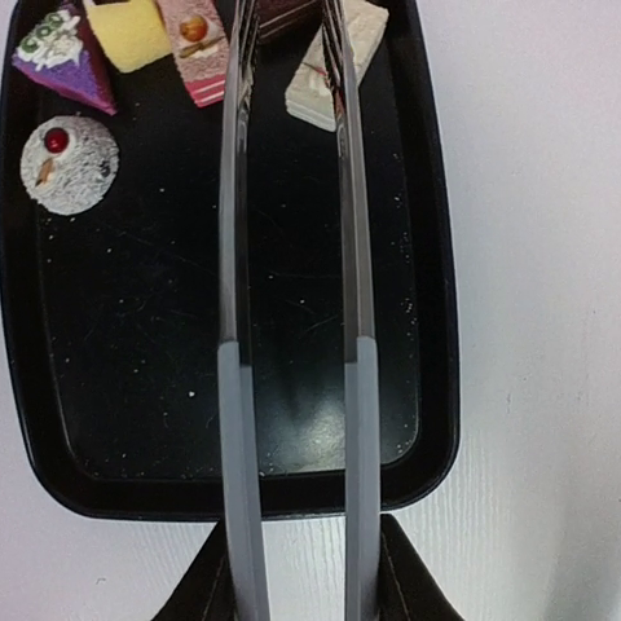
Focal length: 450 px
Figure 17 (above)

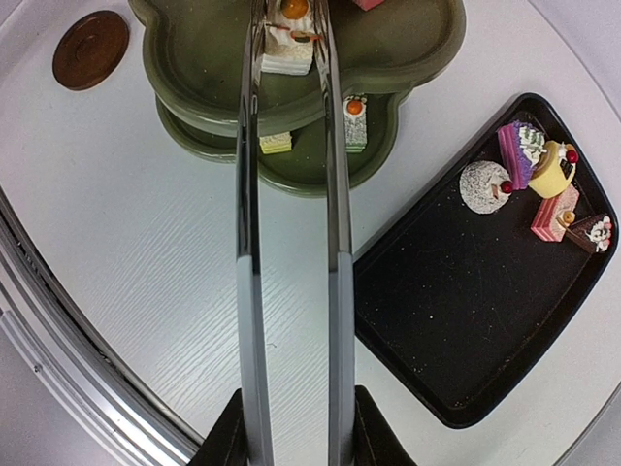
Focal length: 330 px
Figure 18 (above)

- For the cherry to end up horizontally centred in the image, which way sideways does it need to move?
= left
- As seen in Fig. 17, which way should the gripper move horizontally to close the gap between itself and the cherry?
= left
